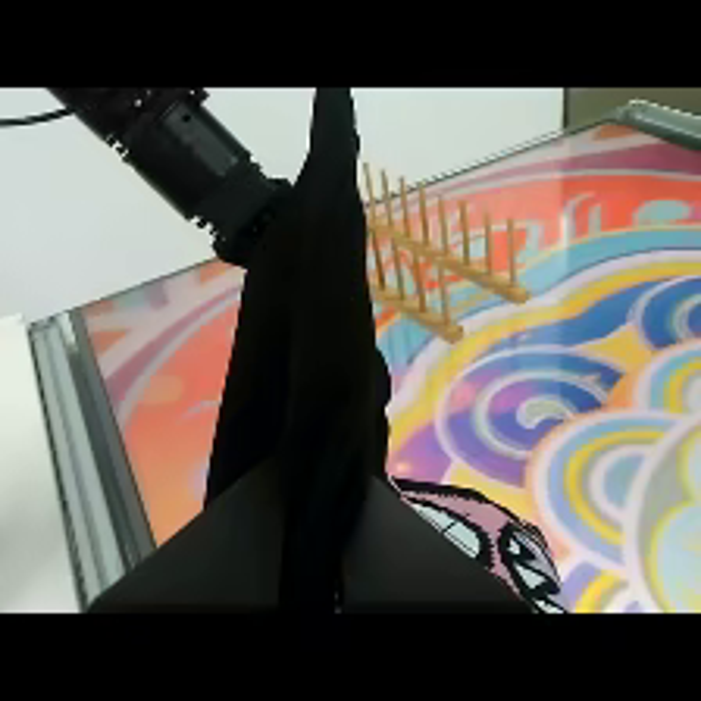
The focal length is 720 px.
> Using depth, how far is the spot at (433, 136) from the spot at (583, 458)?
approx. 73.3 centimeters
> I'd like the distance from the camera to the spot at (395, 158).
approx. 118.4 centimeters
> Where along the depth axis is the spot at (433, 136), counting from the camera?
approx. 118.9 centimeters
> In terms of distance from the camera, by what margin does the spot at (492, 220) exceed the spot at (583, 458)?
approx. 40.0 centimeters
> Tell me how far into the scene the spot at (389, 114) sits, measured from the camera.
approx. 115.0 centimeters
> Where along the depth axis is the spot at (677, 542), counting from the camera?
approx. 54.6 centimeters
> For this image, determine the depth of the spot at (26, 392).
approx. 90.1 centimeters
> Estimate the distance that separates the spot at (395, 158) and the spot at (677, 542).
approx. 81.9 centimeters
